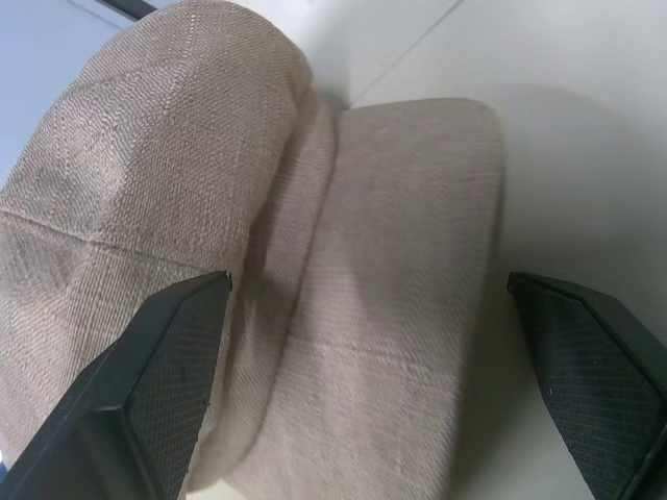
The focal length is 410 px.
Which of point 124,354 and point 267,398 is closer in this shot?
point 124,354

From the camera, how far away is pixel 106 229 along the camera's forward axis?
0.092 meters

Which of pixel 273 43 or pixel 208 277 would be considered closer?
pixel 208 277

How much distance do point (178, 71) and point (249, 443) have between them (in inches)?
3.99

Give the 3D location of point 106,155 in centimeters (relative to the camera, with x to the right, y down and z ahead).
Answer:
(-5.5, -2.3, 9.9)

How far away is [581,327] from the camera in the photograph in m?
0.075

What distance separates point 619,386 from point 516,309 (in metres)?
0.030

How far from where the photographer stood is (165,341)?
0.217 feet

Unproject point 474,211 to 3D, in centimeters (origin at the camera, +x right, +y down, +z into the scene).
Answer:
(3.3, -0.9, 9.7)

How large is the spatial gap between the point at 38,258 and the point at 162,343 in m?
0.056

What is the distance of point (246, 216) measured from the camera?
106mm

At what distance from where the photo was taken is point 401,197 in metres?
0.112

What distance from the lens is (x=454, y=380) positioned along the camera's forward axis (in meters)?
0.085

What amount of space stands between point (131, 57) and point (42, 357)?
0.266ft

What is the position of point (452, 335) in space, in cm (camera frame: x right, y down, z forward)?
(2.5, 1.8, 8.7)

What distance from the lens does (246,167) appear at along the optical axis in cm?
10.7

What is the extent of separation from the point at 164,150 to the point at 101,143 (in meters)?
0.016

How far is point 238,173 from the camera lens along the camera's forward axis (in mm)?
106

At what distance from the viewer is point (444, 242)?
0.097m

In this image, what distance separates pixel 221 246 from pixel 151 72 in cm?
5.0
